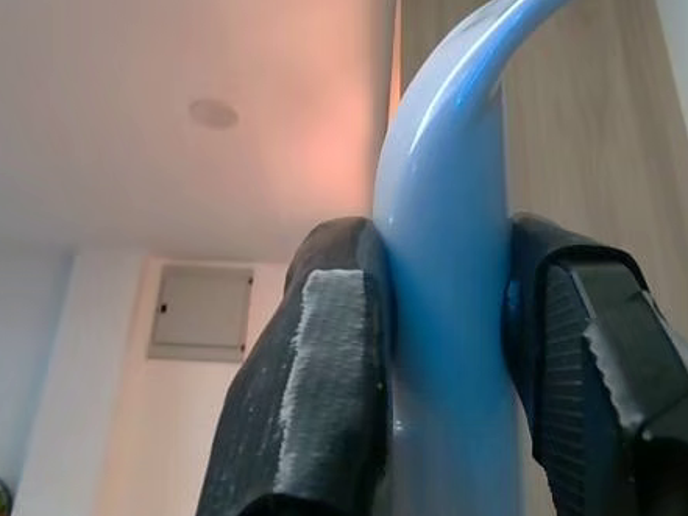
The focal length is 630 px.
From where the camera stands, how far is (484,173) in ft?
0.28

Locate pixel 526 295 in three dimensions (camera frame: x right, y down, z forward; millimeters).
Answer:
(23, 5, 78)

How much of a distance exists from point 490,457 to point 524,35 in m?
0.06

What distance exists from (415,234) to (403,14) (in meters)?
0.98

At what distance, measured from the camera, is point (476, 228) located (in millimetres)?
85

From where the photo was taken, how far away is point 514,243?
8.6cm

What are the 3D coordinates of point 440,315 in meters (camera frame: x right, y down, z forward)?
(0.014, 0.008, 0.090)

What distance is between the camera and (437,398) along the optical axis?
0.10 m

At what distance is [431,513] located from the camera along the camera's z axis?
9.7 centimetres

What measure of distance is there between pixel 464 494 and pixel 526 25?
0.223 ft

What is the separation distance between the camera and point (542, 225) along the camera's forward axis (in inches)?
3.55

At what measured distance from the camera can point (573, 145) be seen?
0.94 m

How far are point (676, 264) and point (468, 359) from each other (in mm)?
940

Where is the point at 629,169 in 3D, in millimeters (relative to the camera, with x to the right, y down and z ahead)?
(425, -132, 925)

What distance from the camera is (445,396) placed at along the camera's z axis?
94 mm

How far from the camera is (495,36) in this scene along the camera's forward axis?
0.08 meters
